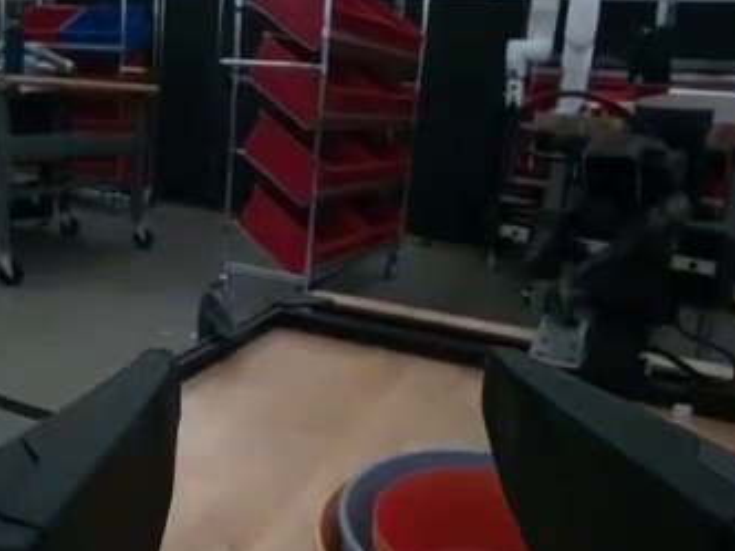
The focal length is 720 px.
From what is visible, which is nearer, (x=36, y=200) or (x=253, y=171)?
(x=253, y=171)

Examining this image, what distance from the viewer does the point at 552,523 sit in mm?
92

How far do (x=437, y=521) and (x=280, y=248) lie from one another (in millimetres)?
2776

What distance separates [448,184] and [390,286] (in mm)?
803

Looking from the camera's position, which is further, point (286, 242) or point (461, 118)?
point (461, 118)

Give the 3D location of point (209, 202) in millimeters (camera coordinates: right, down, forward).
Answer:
(-1018, -467, 4479)

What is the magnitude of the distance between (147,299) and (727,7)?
3.334m

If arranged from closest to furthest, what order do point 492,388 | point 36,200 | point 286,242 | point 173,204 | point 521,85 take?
point 492,388 → point 521,85 → point 286,242 → point 36,200 → point 173,204

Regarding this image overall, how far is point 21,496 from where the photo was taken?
6.0cm

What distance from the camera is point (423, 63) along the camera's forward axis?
383.5 cm

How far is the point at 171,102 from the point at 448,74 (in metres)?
1.758

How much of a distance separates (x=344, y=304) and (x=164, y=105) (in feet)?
12.799

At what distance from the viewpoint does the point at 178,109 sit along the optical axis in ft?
14.434

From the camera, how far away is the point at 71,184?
3594mm

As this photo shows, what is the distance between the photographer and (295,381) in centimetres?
69.3

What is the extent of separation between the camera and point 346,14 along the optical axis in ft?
9.636

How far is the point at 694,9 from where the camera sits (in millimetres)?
3974

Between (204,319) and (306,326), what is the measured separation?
12.9 centimetres

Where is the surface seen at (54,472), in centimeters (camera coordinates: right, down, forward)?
(-2.9, 1.8, 6.4)

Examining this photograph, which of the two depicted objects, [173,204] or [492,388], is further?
[173,204]

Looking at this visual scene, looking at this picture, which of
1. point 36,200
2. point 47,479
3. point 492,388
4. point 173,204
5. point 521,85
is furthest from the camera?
point 173,204

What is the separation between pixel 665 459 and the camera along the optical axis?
0.075 meters

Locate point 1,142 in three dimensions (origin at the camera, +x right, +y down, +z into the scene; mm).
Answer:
(-1684, -611, 3092)
